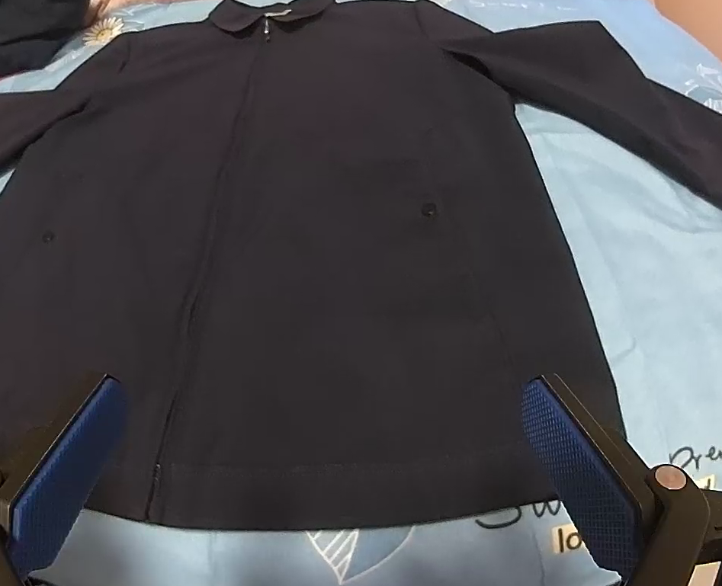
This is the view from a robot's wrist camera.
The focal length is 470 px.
Report the point-to-point distance between the point at x=203, y=362 and the point at x=624, y=225. Give it in millimeters. No need to be exact. Just the number. Answer: 271
Is the point at x=624, y=225 nearer to the point the photo was taken from than the point at x=254, y=12? Reply YES or NO. Answer: YES
depth from camera for the point at x=559, y=146
Give it in millimeters. No need to be exact. Just the number. Answer: 329
Distance from camera to the point at x=452, y=350: does it exceed 100 mm? Reply YES or NO. Answer: YES
Camera-to-point at x=25, y=421 range (millimeters)? No need to be exact. Just the number. Answer: 203
Out of the point at x=105, y=133 and the point at x=203, y=362, which one is the farther away? Answer: point at x=105, y=133
How far off is the point at x=25, y=421 from the point at x=105, y=133 (millimeters)? No need to be exact. Just the number. Answer: 283
The point at x=254, y=12 from the point at x=452, y=350, distance (millimeters)? No need to be exact. Just the number. Answer: 504
